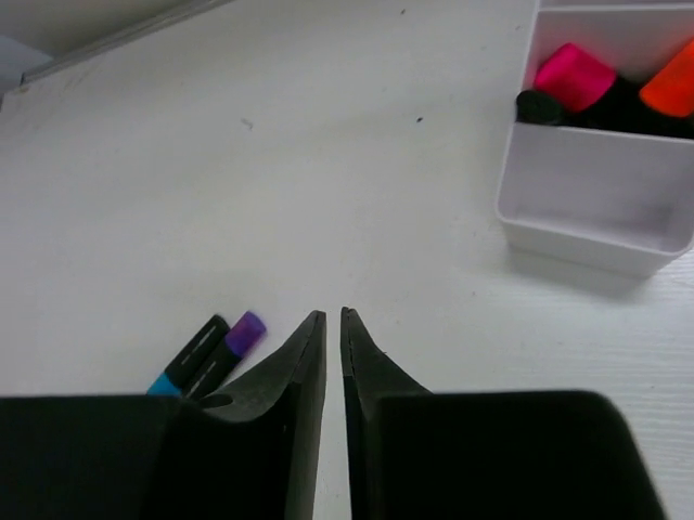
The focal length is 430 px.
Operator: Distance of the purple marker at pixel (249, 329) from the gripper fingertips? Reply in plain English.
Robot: About 9.1 in straight-line.
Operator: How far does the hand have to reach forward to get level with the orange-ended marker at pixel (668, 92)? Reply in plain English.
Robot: 4.4 in in the pointing direction.
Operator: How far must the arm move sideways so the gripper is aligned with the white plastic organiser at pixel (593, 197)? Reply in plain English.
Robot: 6.3 in right, more or less.
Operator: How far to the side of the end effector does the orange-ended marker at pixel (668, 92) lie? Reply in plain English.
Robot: 6.3 in right or so.
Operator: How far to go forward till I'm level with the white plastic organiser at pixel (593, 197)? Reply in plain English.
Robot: 4.8 in ahead.
